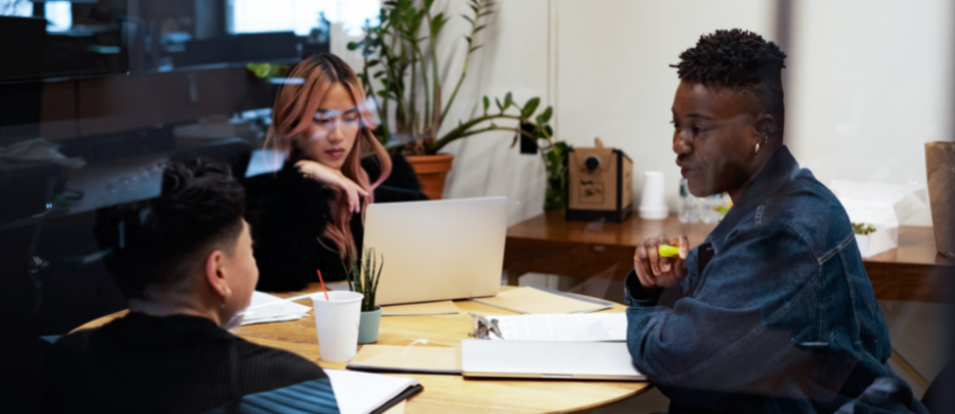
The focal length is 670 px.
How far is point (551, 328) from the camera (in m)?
1.287
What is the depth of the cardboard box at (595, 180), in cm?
236.5
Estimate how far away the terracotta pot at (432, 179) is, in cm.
236.3
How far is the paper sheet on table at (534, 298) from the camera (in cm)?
152.0
